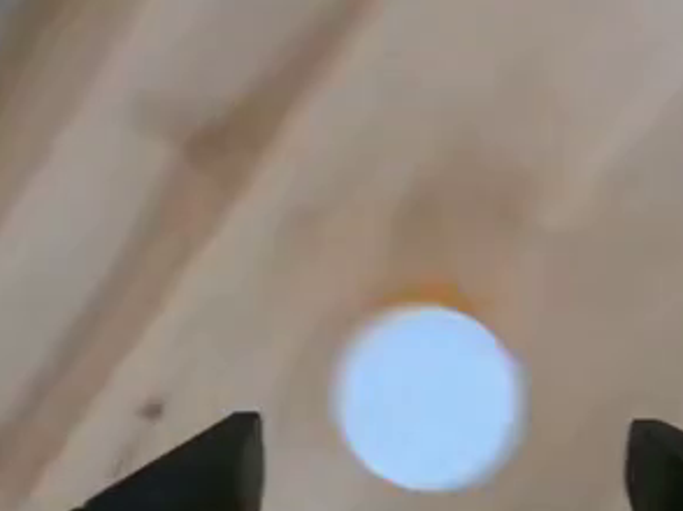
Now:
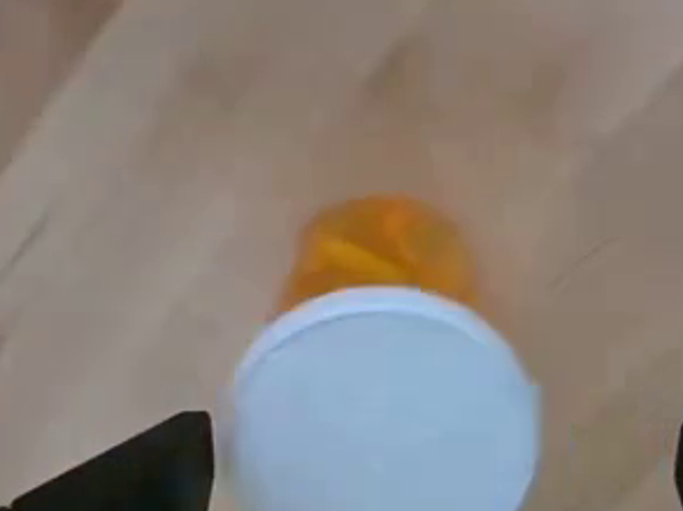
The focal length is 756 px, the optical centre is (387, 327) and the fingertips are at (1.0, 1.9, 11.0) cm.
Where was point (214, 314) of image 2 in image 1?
[310, 378]
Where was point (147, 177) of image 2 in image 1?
[268, 282]
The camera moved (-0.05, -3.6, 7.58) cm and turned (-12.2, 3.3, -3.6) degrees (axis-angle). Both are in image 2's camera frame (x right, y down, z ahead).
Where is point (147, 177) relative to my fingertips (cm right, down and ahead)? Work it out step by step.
Match in image 1: (268, 282)
Lens distortion: small
With the camera's turn undone = (268, 282) rotated by (12.2, -3.3, 3.6) degrees = (226, 105)
Parallax in x = 226 − 147 = 79 px
Pixels from centre = 226 − 387 = -161 px
Depth = (focal length × move right − pixels from centre × move ahead) ÷ parallax = (756 × (-0.05) − (-161) × 7.58) ÷ 79 = (-37.8 − (-1220.38)) ÷ 79 = 1182.58 ÷ 79 = 15.0 cm
Right of the camera = (x − centre x) × depth ÷ focal length = (147 − 387) × 15.0 ÷ 756 = -4.8 cm
Down from the camera = (y − centre y) × depth ÷ focal length = (177 − 327) × 15.0 ÷ 756 = -3.0 cm
From the fingertips = (right, down, depth) − fingertips = (-4.8, -3.0, 15.0) − (1.0, 1.9, 11.0) = (-5.8, -4.9, 4.0) cm
Would the fingertips close on that exact spot? no
